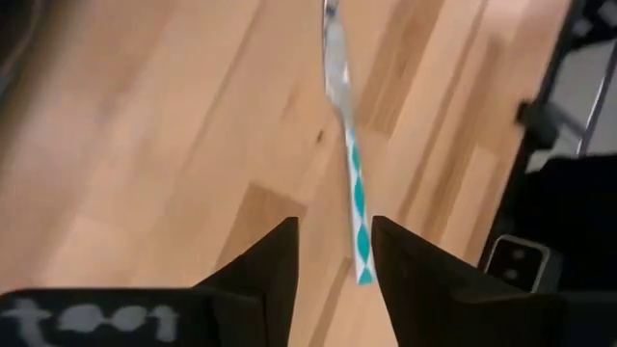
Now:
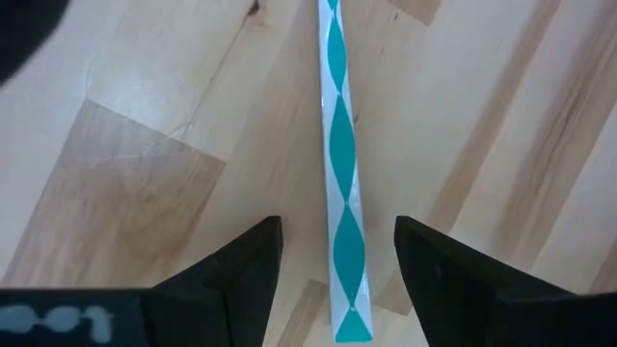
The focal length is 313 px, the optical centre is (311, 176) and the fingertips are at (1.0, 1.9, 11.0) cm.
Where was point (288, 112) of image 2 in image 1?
[333, 182]
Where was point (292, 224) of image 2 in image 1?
[335, 231]
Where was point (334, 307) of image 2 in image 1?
[355, 268]
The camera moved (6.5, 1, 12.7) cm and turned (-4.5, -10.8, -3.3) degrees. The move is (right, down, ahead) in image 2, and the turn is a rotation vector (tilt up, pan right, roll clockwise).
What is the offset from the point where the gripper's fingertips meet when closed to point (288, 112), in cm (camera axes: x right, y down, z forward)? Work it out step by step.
Match in image 1: (333, 182)
Lens distortion: small
Without the rotation = (333, 182) rotated by (4.5, 10.8, 3.3) degrees = (394, 160)
Disparity in x = 394 - 288 = 106 px
Pixels from centre = 394 - 311 = 83 px
Depth = (focal length · move right - pixels from centre · move ahead) / disparity = (313 · 6.5 - 83 · 12.7) / 106 = (2034.5 - 1054.1) / 106 = 980.4 / 106 = 9.2 cm
Right of the camera = (x - centre x) · depth / focal length = (288 - 311) · 9.2 / 313 = -0.7 cm
Down from the camera = (y - centre y) · depth / focal length = (112 - 176) · 9.2 / 313 = -1.9 cm
From the fingertips = (right, down, depth) - fingertips = (-0.7, -1.9, 9.2) - (1.0, 1.9, 11.0) = (-1.7, -3.8, -1.8) cm
Would the fingertips close on that exact spot? no
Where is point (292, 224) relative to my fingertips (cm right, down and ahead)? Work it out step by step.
Match in image 1: (335, 231)
Lens distortion: small
Without the rotation = (335, 231) rotated by (4.5, 10.8, 3.3) degrees = (393, 210)
Disparity in x = 393 - 292 = 101 px
Pixels from centre = 393 - 311 = 82 px
Depth = (focal length · move right - pixels from centre · move ahead) / disparity = (313 · 6.5 - 82 · 12.7) / 101 = (2034.5 - 1041.4) / 101 = 993.1 / 101 = 9.8 cm
Right of the camera = (x - centre x) · depth / focal length = (292 - 311) · 9.8 / 313 = -0.6 cm
Down from the camera = (y - centre y) · depth / focal length = (224 - 176) · 9.8 / 313 = 1.5 cm
From the fingertips = (right, down, depth) - fingertips = (-0.6, 1.5, 9.8) - (1.0, 1.9, 11.0) = (-1.6, -0.4, -1.2) cm
Would the fingertips close on that exact spot? yes
